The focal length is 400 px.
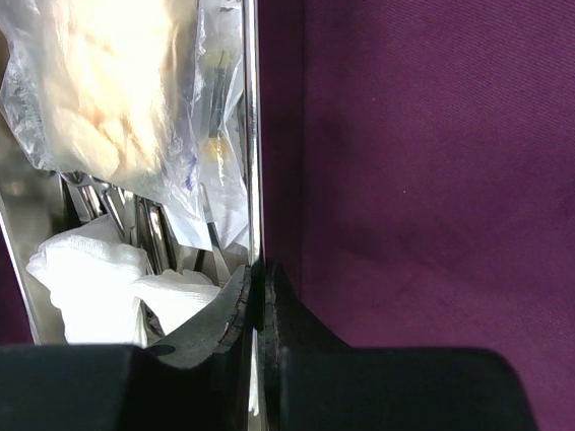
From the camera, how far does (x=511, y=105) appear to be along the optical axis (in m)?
0.12

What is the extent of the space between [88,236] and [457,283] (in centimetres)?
16.0

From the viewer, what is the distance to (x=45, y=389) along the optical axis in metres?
0.03

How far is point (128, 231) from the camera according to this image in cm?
18.4

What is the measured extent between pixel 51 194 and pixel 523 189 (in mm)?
198

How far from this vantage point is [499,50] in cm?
11.6

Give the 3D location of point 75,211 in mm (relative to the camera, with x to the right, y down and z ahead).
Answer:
(-104, -2, 193)

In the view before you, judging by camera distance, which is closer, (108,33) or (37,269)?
(108,33)

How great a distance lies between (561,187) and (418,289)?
58 mm

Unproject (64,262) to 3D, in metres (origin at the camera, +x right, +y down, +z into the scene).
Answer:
(-0.103, 0.022, 0.181)

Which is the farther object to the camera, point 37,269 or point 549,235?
point 37,269

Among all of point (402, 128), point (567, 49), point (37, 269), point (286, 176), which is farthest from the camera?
point (37, 269)

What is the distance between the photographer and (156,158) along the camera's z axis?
0.15 m

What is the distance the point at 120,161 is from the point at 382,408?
14.8cm

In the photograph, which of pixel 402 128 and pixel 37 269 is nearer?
pixel 402 128

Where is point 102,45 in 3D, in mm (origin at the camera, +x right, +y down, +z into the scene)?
(-65, -60, 139)

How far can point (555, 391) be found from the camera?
14.4cm

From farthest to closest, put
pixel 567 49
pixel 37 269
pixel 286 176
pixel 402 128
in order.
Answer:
pixel 37 269 > pixel 286 176 > pixel 402 128 > pixel 567 49

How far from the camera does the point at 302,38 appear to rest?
140 mm

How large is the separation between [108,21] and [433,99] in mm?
112

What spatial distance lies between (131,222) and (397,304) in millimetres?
121

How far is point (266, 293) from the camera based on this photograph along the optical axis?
11.2 cm

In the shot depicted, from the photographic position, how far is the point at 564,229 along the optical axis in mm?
126
